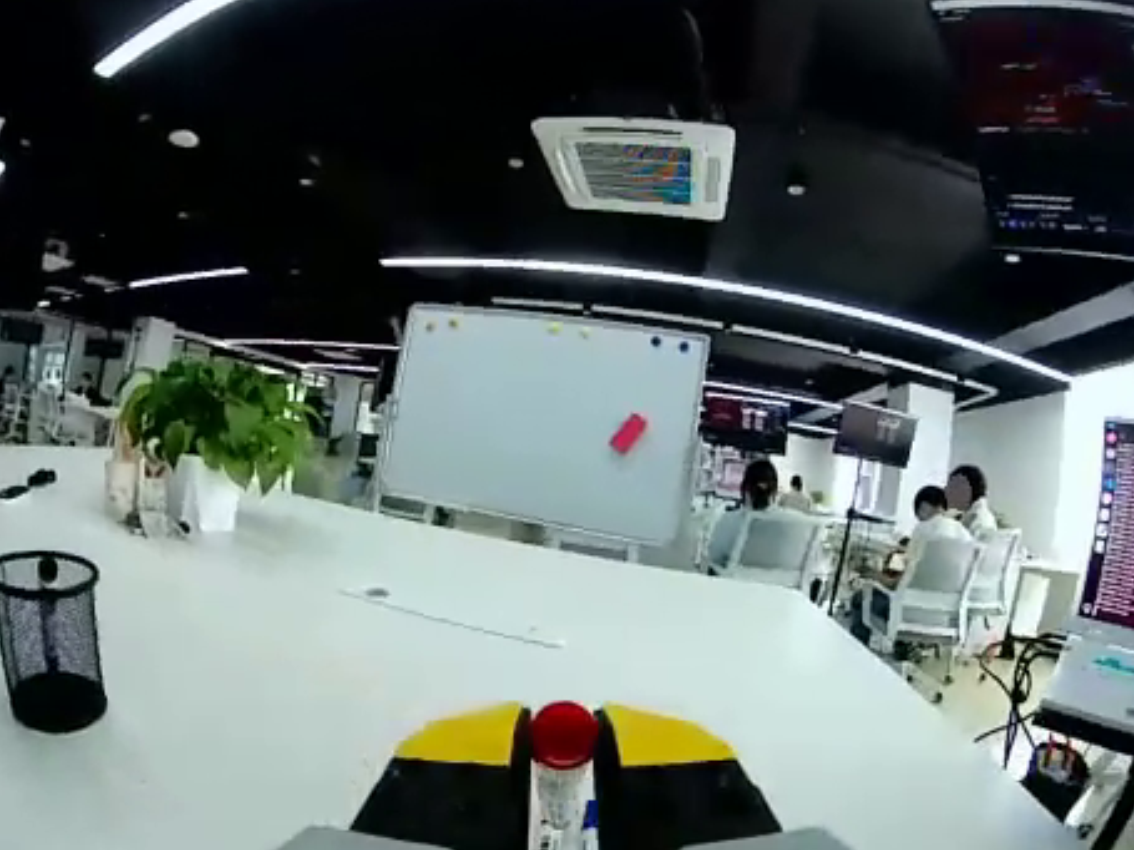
1. Is a left pan the correct fix for the plant located at [230, 412] being off-centre?
yes
2. To shove the plant located at [230, 412] toward the middle of the image, which side of it do you press on, left or right?
left
3. Which would hide a smaller part of the camera image when carried close to the lens, the whiteboard located at [507, 410] or the plant located at [230, 412]?
the plant
4. At the same range, which of the whiteboard located at [507, 410] or the plant located at [230, 412] would return more points to a depth camera?
the whiteboard
